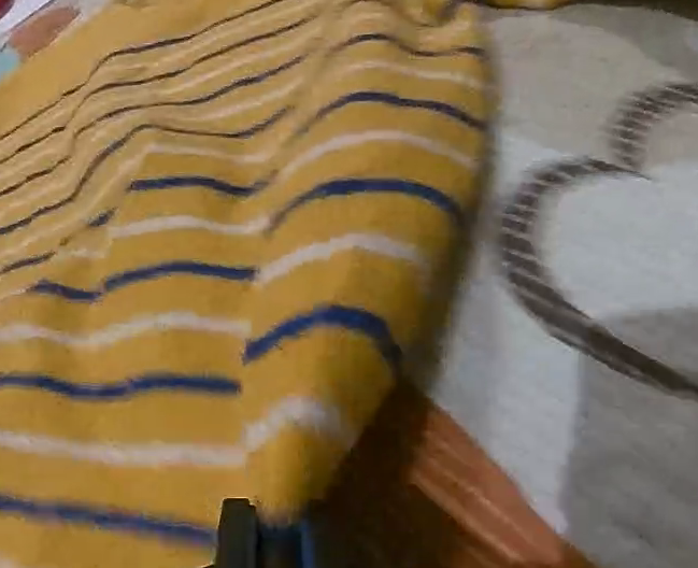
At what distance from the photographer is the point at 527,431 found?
0.144 metres

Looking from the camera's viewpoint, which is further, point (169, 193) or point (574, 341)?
point (169, 193)

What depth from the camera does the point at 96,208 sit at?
244 millimetres

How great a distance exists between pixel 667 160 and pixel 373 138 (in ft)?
0.281

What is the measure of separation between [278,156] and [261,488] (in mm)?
132

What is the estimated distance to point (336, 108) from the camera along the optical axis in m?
0.208

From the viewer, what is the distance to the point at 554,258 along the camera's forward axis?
0.168m

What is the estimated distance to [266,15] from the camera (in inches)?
12.90

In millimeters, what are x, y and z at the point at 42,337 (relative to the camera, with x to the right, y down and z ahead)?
(-103, 17, 205)

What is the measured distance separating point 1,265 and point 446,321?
0.727ft

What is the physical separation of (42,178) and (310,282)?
23.7cm

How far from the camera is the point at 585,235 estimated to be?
0.169 m

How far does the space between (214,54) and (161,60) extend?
0.045m

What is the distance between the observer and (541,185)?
0.185m

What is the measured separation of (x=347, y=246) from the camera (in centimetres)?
16.4

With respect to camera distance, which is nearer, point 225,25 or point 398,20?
point 398,20

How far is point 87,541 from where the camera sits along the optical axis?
0.156 metres

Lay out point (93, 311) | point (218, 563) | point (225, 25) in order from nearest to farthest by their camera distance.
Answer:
1. point (218, 563)
2. point (93, 311)
3. point (225, 25)

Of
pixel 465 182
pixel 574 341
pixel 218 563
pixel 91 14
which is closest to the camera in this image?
pixel 218 563

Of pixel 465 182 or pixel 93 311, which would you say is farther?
pixel 93 311

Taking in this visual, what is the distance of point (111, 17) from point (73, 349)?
359mm

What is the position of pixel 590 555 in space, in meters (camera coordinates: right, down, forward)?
(0.052, 0.055, 0.123)

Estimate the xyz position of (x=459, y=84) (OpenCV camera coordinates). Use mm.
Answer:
(38, -66, 210)
